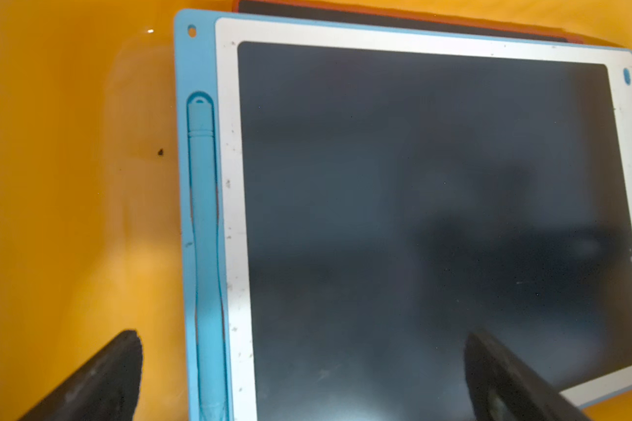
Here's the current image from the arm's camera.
**Question:** If the picture were flipped upside down, would the red-edged slab at 399,15 be below the thin blue-framed writing tablet at 425,233?
**Answer:** yes

**Question:** Compared with the thin blue-framed writing tablet at 425,233, does the red-edged slab at 399,15 have more room between it and the photo's top edge?
**Answer:** no

